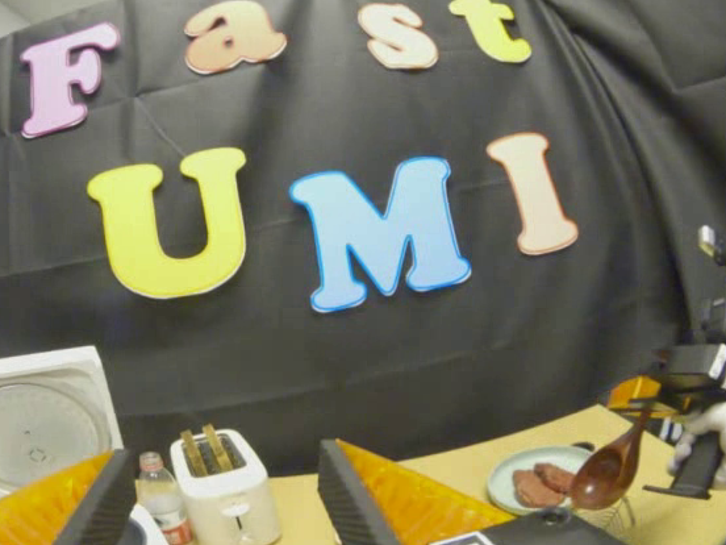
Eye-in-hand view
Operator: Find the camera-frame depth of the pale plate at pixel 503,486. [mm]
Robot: About 645 mm.
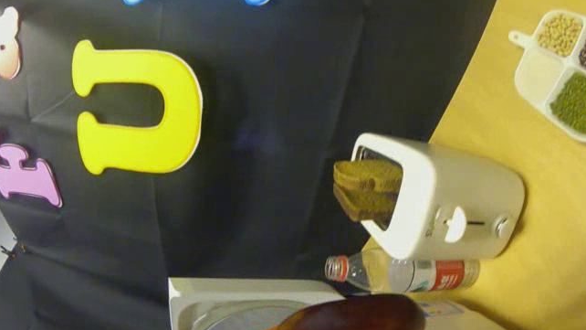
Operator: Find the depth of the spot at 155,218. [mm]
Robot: About 712 mm.
